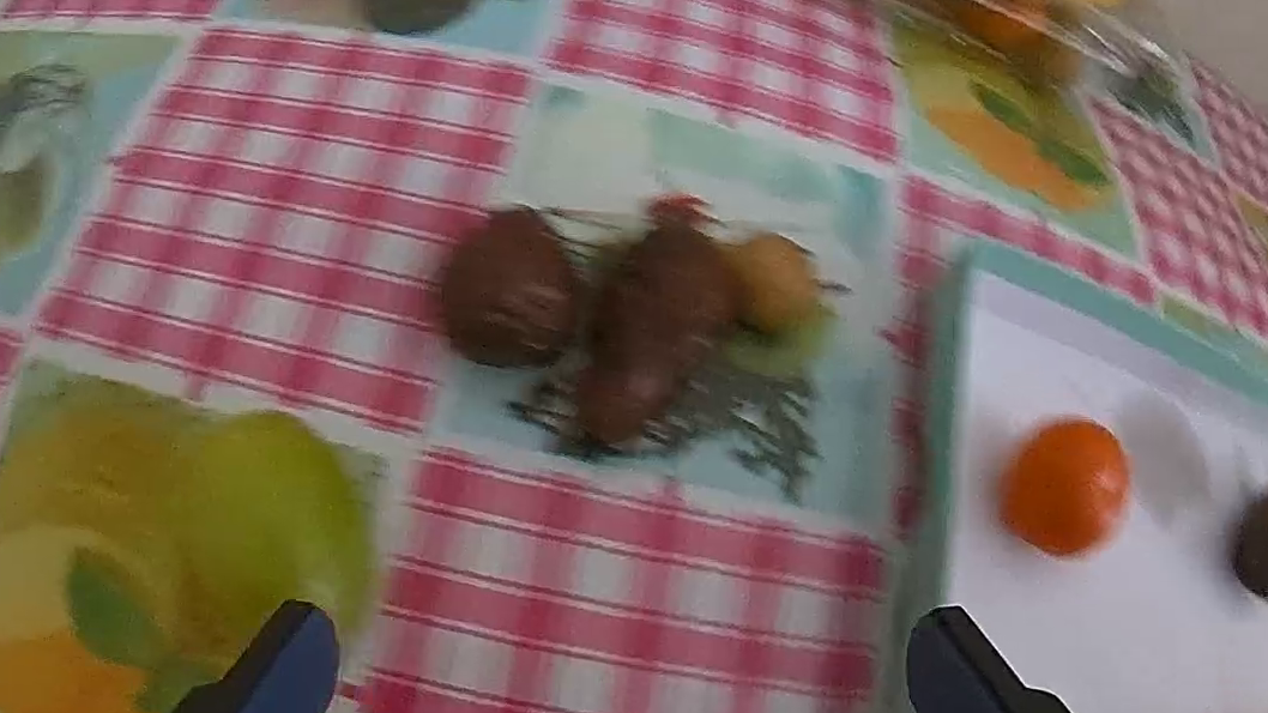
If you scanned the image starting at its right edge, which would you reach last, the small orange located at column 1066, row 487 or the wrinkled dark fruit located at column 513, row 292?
The wrinkled dark fruit.
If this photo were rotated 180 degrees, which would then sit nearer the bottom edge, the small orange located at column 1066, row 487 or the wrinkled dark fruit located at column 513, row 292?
The wrinkled dark fruit.
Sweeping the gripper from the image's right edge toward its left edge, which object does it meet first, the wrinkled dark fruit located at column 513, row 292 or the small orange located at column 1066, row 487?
The small orange.
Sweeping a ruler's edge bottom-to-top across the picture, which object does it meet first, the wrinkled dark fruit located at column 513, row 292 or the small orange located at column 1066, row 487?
The small orange.
